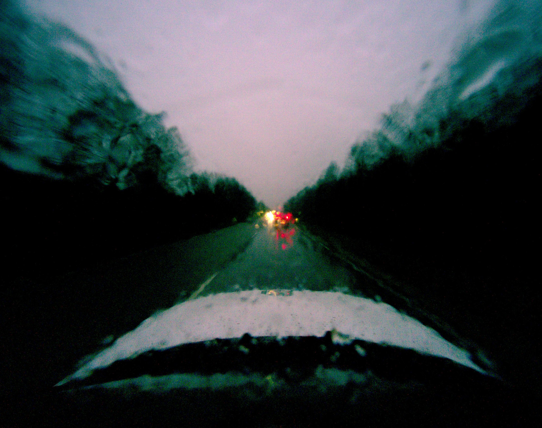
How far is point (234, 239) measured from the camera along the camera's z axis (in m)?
12.1

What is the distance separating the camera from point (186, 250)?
855 cm

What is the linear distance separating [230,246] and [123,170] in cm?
1153

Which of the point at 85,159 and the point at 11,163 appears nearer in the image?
the point at 11,163

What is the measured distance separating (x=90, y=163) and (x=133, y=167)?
3902 millimetres

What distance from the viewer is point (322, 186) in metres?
45.8

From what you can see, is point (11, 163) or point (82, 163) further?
point (82, 163)

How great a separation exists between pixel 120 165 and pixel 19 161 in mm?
6138

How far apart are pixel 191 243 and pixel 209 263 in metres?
4.84

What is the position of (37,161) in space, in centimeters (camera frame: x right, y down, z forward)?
(-1181, -251, 1010)

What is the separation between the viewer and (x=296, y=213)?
103 ft

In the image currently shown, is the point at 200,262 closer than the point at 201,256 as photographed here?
Yes

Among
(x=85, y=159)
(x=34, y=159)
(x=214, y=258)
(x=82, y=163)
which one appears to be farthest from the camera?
(x=82, y=163)

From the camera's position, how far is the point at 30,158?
8.69m

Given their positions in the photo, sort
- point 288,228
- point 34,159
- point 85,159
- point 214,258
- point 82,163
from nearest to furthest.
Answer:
1. point 214,258
2. point 34,159
3. point 85,159
4. point 82,163
5. point 288,228

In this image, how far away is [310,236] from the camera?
1313 cm

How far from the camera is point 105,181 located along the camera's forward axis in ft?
42.0

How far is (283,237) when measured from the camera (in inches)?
888

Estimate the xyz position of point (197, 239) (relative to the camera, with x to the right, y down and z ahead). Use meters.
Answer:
(-4.71, 1.61, 12.27)

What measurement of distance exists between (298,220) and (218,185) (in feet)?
68.1

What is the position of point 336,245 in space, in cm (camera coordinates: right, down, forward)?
(295, 154, 966)

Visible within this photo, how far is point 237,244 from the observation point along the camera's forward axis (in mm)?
9895

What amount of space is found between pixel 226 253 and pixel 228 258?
23.9 inches
